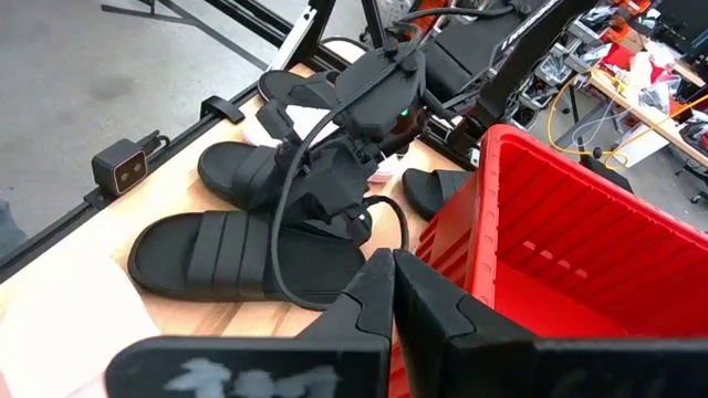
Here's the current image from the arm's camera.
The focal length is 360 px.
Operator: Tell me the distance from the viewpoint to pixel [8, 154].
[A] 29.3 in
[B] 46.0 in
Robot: B
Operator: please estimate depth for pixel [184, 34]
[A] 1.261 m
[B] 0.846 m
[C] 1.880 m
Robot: C
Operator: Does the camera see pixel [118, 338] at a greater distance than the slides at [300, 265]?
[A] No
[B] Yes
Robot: A
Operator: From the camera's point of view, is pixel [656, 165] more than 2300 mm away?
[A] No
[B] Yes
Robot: B
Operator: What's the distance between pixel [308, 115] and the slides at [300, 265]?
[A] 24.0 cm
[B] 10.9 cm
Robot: A
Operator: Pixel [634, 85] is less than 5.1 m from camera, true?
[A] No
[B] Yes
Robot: B
